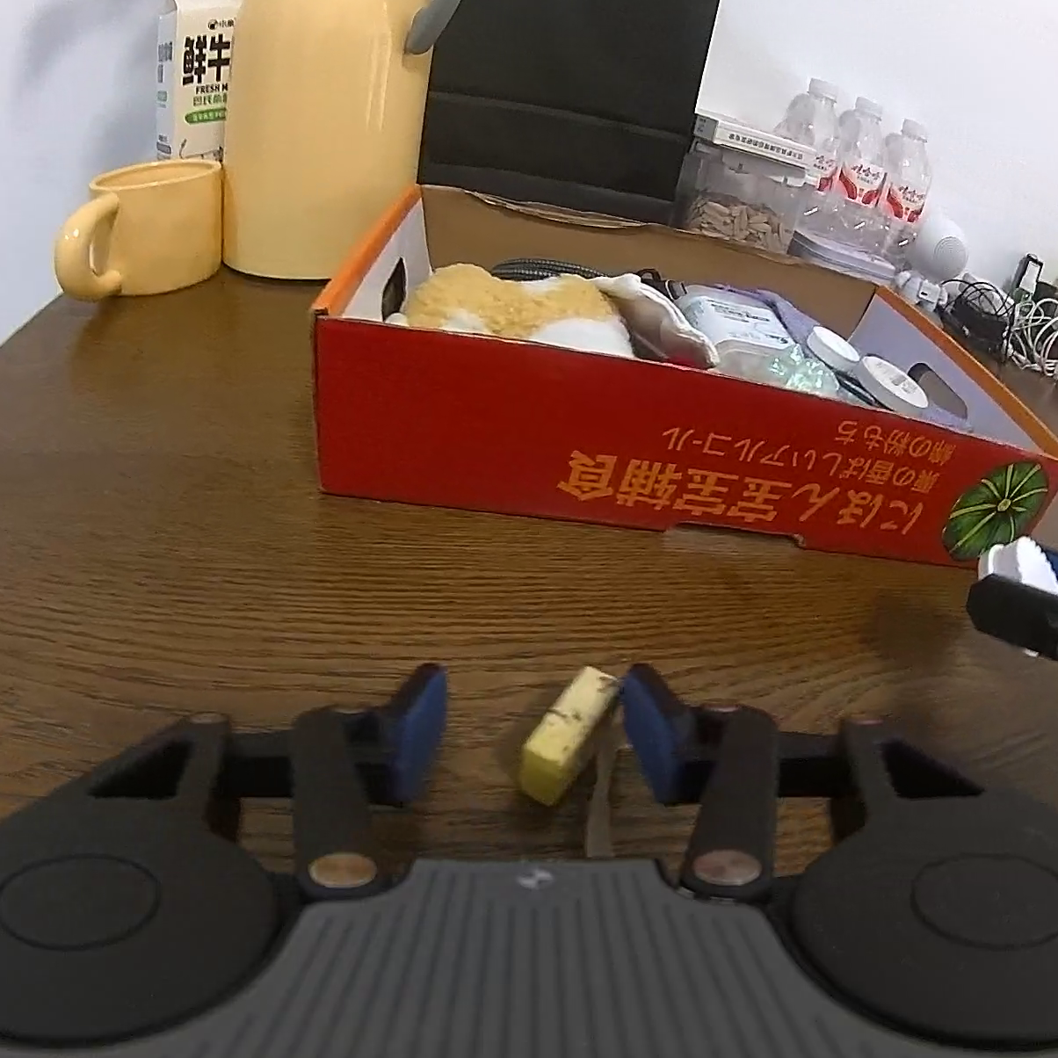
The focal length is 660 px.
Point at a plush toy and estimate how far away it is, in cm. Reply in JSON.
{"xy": [568, 312], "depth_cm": 27.0}
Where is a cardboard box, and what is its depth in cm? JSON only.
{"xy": [421, 415], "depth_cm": 21.1}
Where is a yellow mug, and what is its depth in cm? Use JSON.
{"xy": [148, 233], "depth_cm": 33.2}
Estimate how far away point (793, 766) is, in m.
0.094
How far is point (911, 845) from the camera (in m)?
0.057
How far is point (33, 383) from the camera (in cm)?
26.3
